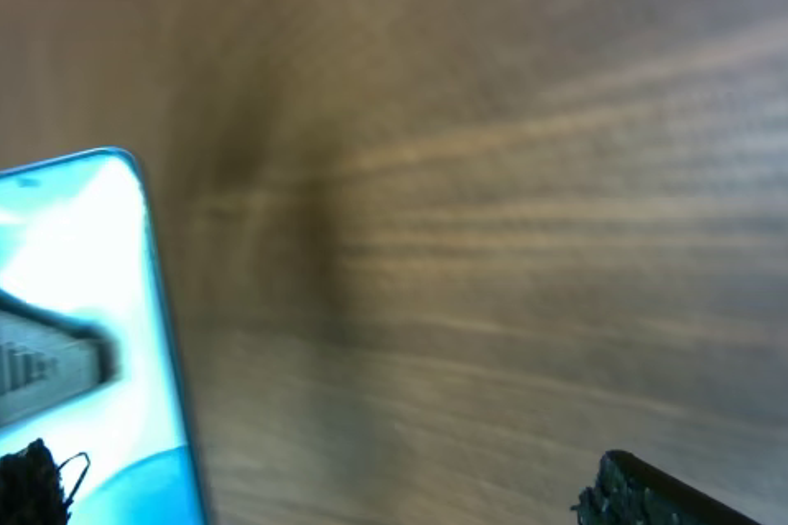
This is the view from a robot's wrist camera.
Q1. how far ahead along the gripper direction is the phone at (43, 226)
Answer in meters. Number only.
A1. 0.093

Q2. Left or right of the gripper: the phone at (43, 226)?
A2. left

